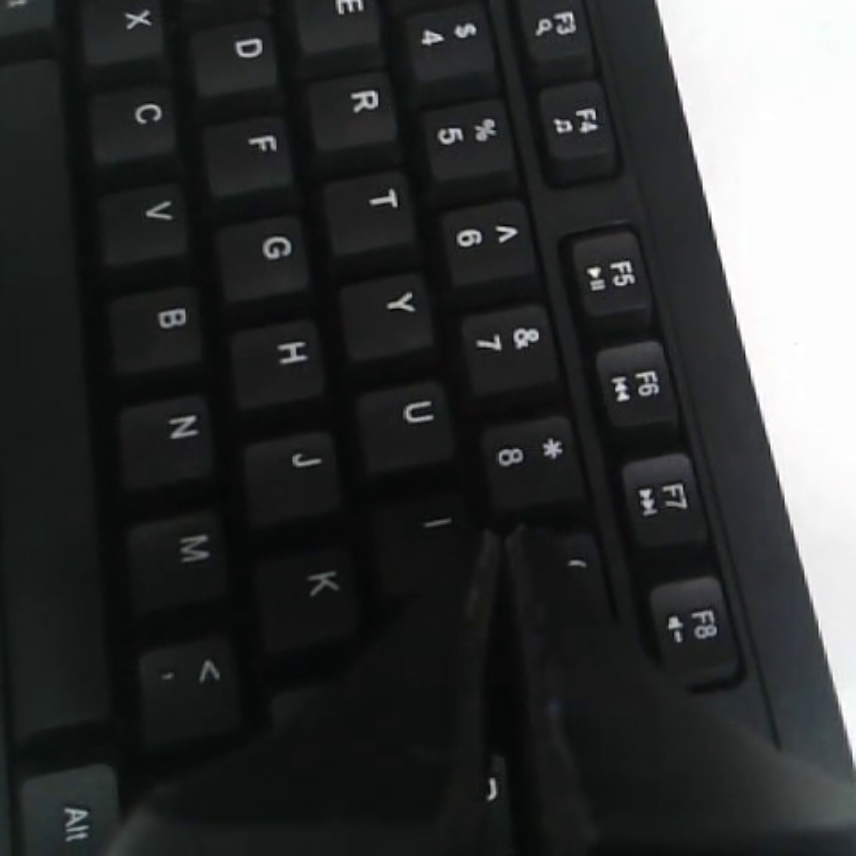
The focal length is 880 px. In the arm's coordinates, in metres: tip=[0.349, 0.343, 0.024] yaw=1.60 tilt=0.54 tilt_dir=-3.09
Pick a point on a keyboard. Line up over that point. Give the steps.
Keyboard: pixel (279, 268)
Spot straight below the gripper: (498, 630)
Error right in the picture ≈ -0.038 m
Error up in the picture ≈ 0.058 m
Picture right, in the arm's axes = (cos(yaw), sin(yaw)) = (cos(1.60), sin(1.60)) = (-0.029, 1.000)
Picture up, in the arm's axes = (-sin(yaw), cos(yaw)) = (-1.000, -0.029)
Move = error right × picture right + error up × picture up = -0.038 × (-0.029, 1.000) + 0.058 × (-1.000, -0.029) = (-0.057, -0.040) m
New position = tip + move = (0.349, 0.343) + (-0.057, -0.040) = (0.292, 0.303) m
Distance to move = √((-0.057)² + (-0.040)²) = 0.070 m
Lined up to begin with (within 0.02 m)? 0.070 ≥ 0.02, so no
